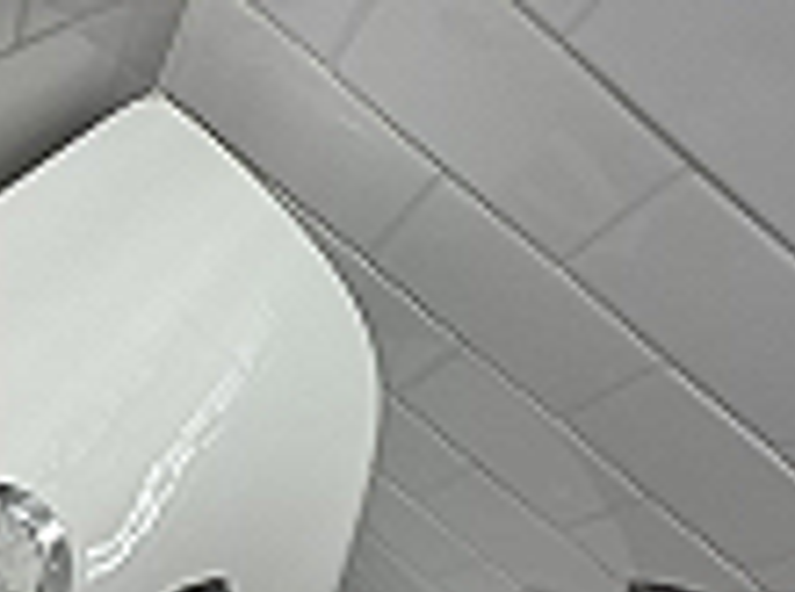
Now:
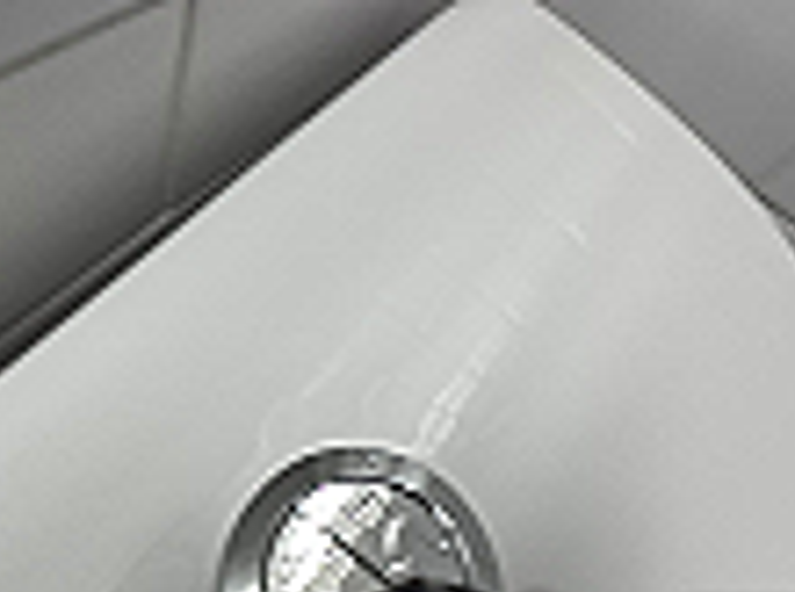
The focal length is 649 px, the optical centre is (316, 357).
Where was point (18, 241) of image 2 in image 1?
out of view
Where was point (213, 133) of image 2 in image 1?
out of view
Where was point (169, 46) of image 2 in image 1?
out of view
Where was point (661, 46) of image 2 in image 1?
[290, 152]
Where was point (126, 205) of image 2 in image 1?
out of view
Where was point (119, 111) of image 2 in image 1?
out of view
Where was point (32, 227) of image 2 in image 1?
out of view
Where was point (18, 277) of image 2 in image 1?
out of view
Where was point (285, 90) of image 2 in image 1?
out of view
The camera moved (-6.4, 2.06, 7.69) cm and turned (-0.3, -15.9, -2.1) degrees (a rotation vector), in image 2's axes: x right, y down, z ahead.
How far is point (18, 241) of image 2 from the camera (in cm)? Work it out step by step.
Match in image 1: out of view, so can't triangulate
Depth ≈ 19.4 cm
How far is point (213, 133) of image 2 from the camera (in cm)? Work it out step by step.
Match in image 1: out of view, so can't triangulate
Depth ≈ 24.3 cm
